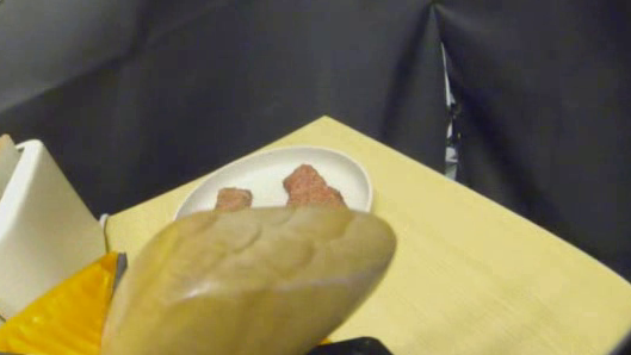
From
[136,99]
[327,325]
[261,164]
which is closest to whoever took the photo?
[327,325]

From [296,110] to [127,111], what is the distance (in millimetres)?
281

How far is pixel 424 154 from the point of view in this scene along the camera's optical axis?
0.862 metres

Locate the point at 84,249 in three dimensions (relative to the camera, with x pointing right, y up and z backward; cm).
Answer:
(-19.9, -8.3, -29.8)

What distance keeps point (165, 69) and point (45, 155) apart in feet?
0.859

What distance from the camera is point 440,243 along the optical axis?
0.315 meters

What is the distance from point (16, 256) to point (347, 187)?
11.52 inches

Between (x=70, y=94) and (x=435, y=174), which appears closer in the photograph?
(x=435, y=174)

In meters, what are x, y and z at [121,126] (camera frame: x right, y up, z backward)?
(-0.285, 0.082, -0.508)

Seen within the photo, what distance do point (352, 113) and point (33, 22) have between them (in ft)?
1.851

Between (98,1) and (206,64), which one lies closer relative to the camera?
(98,1)

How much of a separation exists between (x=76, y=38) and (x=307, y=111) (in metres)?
0.398

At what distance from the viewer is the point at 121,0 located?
430 millimetres

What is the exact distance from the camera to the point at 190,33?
0.503 meters

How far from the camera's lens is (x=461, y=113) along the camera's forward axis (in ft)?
2.650

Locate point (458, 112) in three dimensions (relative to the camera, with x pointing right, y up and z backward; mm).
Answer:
(333, 137, -811)

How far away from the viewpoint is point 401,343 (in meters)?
0.246

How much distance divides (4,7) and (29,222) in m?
0.403

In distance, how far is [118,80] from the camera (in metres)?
0.478

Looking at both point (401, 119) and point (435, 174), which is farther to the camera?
point (401, 119)

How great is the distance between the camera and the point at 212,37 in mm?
522

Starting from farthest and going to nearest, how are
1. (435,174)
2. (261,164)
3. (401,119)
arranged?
(401,119) > (261,164) > (435,174)

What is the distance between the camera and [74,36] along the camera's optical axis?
0.418m
